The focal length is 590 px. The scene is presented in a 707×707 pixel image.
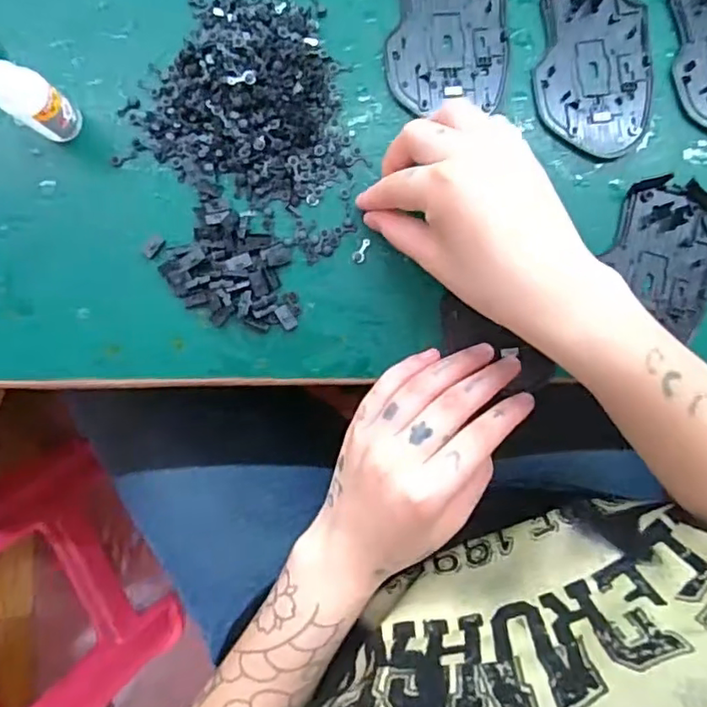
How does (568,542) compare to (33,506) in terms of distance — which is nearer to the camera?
(568,542)

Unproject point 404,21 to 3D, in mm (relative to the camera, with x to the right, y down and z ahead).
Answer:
(30, -199, 338)

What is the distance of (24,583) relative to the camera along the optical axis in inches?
43.33

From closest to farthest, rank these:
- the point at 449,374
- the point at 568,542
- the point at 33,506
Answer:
1. the point at 449,374
2. the point at 568,542
3. the point at 33,506

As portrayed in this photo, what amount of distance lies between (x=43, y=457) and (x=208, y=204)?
0.704 metres

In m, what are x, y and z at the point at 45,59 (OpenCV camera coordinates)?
(-0.176, -0.169, 0.340)

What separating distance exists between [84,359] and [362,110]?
0.214m

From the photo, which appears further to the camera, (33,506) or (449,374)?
(33,506)

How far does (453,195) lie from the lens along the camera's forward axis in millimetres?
259

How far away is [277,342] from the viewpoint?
0.345 m

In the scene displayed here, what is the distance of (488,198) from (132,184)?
0.671 ft

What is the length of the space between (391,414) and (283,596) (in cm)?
12.8

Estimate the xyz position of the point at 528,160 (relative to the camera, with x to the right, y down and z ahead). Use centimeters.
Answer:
(9.1, -10.0, 29.3)

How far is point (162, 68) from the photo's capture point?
1.105 ft

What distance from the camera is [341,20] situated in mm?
338

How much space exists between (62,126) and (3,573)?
100.1 cm

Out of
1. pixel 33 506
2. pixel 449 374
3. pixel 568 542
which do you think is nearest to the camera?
pixel 449 374

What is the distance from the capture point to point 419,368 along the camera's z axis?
1.083ft

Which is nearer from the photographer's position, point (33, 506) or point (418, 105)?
point (418, 105)

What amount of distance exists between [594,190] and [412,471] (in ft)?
0.655

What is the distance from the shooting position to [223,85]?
0.324 meters

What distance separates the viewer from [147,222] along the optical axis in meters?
0.343

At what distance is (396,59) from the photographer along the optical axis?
33.8 cm
